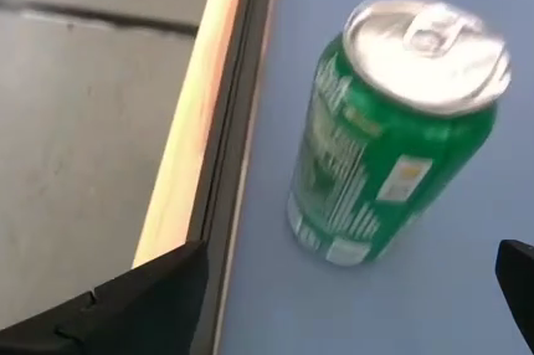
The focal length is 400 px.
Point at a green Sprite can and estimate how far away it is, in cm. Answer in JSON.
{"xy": [414, 77], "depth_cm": 13.5}
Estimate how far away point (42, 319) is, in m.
0.064
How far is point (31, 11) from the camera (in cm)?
132.3
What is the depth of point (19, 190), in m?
1.054
